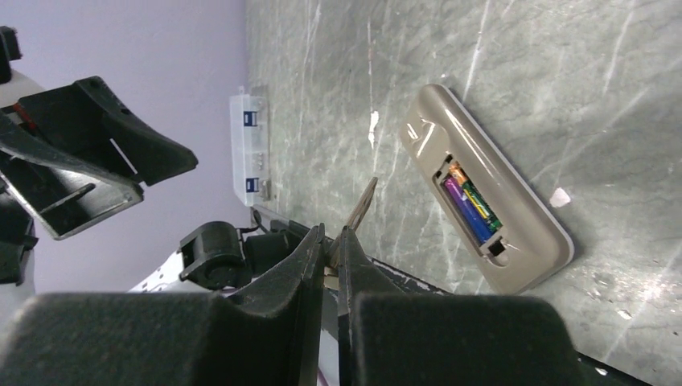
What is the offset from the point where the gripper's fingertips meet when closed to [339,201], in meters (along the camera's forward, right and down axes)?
(0.236, -0.003, -0.008)

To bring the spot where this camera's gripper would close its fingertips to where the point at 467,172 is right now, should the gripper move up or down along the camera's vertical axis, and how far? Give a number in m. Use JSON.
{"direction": "up", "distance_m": 0.029}

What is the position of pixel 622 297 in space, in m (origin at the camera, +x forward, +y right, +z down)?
(0.146, 0.116, 0.045)

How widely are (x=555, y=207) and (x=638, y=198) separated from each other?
0.114 ft

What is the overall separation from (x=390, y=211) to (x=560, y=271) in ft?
0.483

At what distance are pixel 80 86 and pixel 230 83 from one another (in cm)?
49.5

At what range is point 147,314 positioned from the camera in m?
0.032

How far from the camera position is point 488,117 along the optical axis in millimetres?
200

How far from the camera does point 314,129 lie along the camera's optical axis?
1.421ft

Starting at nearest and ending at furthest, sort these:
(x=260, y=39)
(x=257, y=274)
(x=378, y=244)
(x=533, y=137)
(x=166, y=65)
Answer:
(x=533, y=137)
(x=378, y=244)
(x=257, y=274)
(x=260, y=39)
(x=166, y=65)

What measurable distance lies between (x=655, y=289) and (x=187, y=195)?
0.749 m

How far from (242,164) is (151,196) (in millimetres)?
219

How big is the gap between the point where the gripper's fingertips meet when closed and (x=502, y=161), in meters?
0.100

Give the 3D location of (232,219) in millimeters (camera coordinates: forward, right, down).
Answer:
(774, -254, 64)

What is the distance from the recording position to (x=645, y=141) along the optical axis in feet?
0.442

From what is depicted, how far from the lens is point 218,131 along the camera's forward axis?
74.6 centimetres

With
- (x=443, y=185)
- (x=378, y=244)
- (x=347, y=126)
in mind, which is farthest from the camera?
(x=347, y=126)

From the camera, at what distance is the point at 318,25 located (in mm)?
402

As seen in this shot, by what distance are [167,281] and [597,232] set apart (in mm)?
478

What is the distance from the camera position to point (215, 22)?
726mm

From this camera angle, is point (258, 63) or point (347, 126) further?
point (258, 63)

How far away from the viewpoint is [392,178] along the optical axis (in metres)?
0.292

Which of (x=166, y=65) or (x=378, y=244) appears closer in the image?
(x=378, y=244)

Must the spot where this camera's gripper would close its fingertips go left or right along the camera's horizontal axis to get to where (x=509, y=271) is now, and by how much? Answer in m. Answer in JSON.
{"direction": "right", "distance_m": 0.085}

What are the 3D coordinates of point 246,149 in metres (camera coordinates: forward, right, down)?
(0.623, -0.180, -0.075)

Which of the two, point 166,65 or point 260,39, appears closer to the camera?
point 260,39

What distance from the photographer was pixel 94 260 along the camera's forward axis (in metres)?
0.659
